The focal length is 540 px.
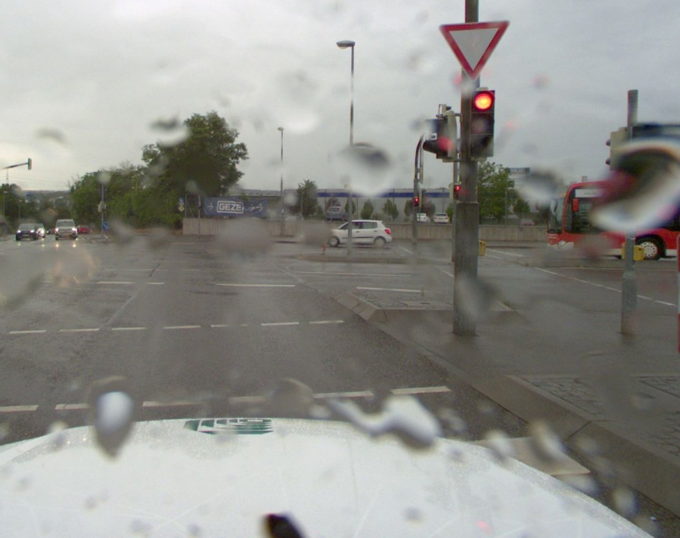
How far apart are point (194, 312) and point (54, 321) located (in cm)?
214

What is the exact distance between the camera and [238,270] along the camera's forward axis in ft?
50.4

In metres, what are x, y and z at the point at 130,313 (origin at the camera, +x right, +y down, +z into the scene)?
(-3.32, 0.73, 8.13)

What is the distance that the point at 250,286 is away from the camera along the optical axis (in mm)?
11710

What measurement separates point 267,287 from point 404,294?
2946 millimetres

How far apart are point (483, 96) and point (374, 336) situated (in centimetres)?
325

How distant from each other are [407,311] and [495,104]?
10.3 ft

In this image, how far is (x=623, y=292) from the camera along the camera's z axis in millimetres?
4050

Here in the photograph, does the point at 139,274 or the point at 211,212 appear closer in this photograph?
the point at 139,274

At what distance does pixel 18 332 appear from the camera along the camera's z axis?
21.4 ft

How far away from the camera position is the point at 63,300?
9.35 meters

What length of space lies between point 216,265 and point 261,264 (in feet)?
4.77

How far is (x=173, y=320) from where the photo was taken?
764 centimetres

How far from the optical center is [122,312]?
8.14m

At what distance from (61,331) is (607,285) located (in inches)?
239

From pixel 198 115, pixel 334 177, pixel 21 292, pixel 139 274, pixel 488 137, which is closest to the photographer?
pixel 488 137

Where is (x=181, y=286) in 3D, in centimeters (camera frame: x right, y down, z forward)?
(-353, 41, 1159)

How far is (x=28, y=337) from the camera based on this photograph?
6392 millimetres

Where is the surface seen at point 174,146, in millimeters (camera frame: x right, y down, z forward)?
(-15343, -11075, 47276)

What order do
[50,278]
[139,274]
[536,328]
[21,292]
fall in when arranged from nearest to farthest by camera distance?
1. [536,328]
2. [21,292]
3. [50,278]
4. [139,274]

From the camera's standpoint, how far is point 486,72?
7.12m

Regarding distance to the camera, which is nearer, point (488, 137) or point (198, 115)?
point (488, 137)

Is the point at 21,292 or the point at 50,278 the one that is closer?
the point at 21,292
